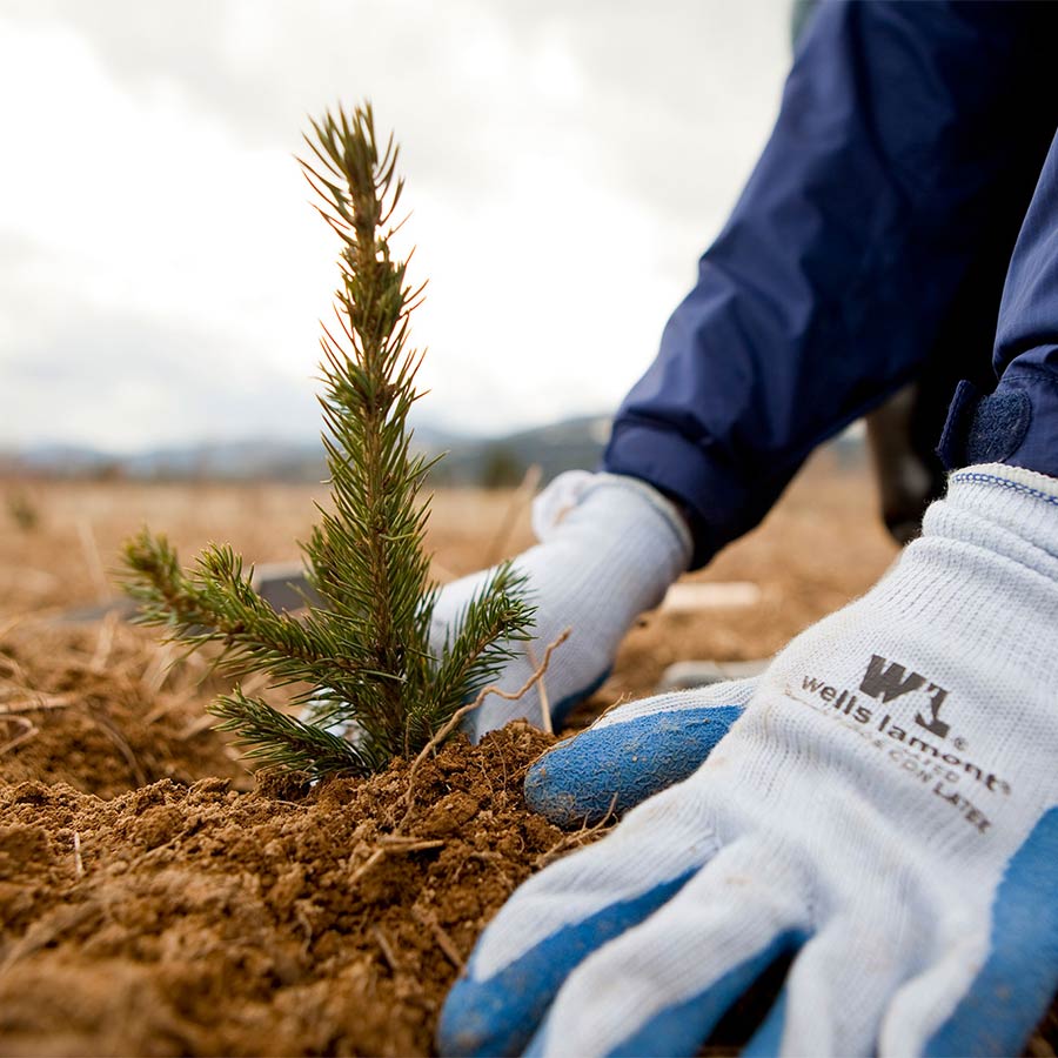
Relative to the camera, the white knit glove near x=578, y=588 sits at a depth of 459 mm.
